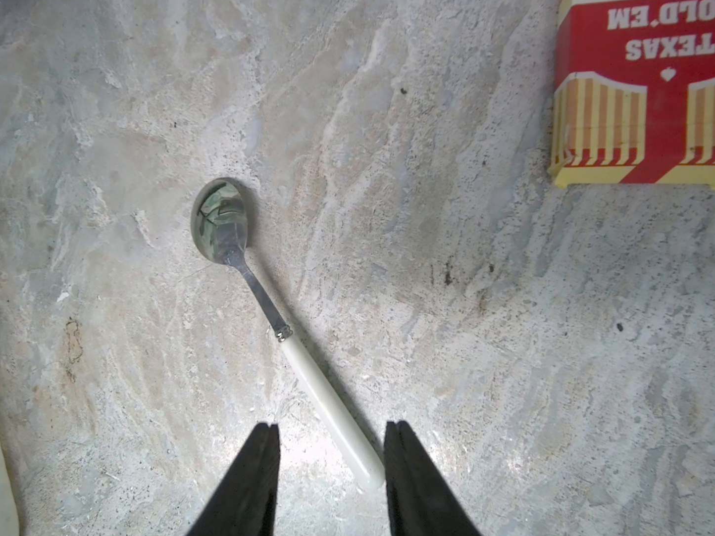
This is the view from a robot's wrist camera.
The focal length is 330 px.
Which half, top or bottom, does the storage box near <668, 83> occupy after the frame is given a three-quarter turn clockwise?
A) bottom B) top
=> B
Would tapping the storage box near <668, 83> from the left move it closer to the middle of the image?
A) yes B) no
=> B
